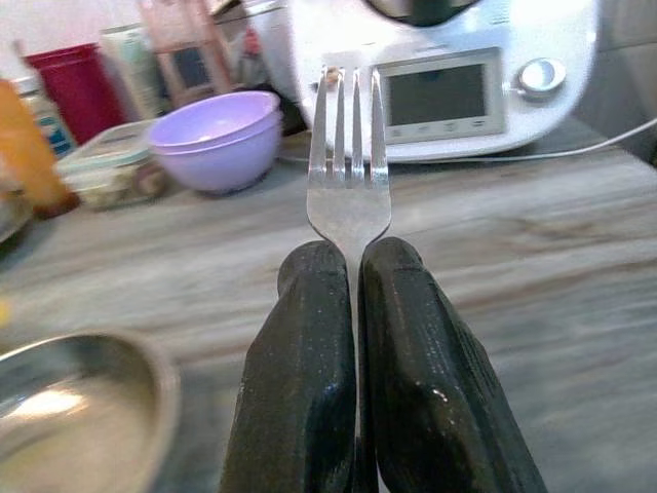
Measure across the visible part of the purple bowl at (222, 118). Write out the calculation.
Actual size ≈ 14.5 cm
Opposite edges: (149, 140), (278, 102)
Size in pixels = √((278 − 149)² + (140 − 102)²) = 134 px
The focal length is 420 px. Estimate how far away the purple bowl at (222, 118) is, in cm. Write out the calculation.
Depth = focal length × actual size ÷ size in pixels = 420 × 14.5 ÷ 134 = 45.4 cm
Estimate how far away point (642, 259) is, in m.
0.262
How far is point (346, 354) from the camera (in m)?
0.061
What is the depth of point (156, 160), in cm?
47.0
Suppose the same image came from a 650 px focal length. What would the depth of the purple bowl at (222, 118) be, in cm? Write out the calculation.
Depth = focal length × actual size ÷ size in pixels = 650 × 14.5 ÷ 134 = 70.3 cm
